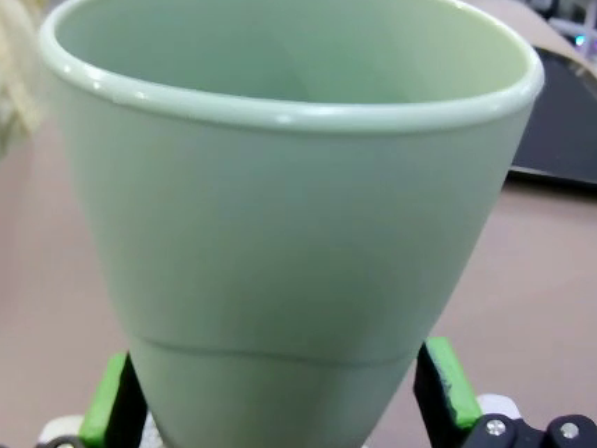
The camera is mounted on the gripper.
Pixel (395, 252) appears at a camera distance of 7.2 centimetres.
When pixel (64, 56) and pixel (543, 106) are compared by distance to the camera, the closer is pixel (64, 56).
Pixel (215, 267) is at a depth of 7.0 centimetres.
The estimated distance from pixel (543, 106) to pixel (395, 252) is 47.1 centimetres.
Along the camera's viewing axis, pixel (287, 248) is 6.8 centimetres out.
